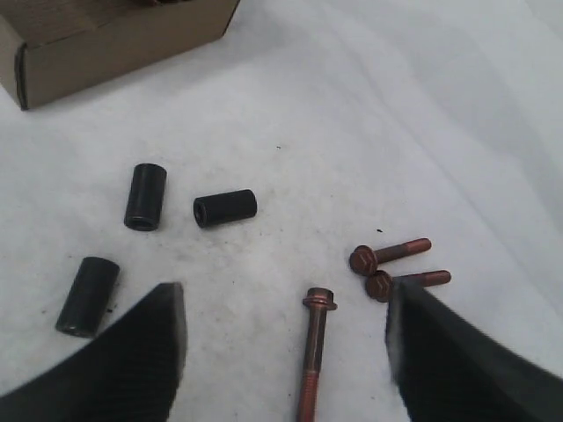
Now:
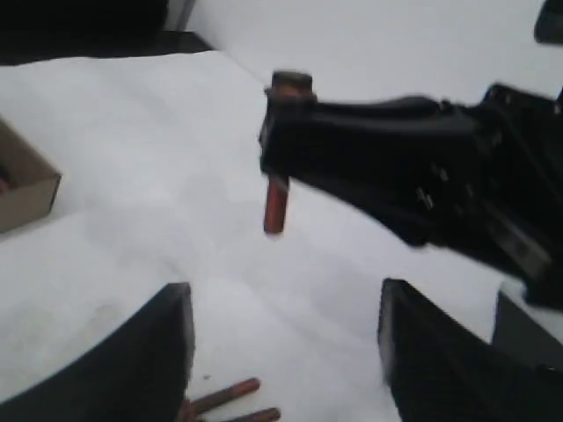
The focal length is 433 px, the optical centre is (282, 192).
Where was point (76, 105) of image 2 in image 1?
out of view
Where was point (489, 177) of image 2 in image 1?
moved
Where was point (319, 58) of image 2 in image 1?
out of view
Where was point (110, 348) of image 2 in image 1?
on the gripper
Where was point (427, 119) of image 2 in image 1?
moved
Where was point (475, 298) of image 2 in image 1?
out of view
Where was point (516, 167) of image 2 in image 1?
moved
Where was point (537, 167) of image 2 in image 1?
moved
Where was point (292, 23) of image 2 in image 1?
out of view
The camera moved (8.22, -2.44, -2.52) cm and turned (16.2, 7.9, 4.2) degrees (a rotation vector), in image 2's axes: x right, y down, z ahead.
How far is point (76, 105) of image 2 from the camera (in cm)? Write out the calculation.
Same point in image 1: out of view, so can't triangulate
Depth ≈ 41.3 cm
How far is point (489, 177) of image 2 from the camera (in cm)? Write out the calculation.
Same point in image 1: it moved, so can't triangulate
Depth ≈ 14.8 cm
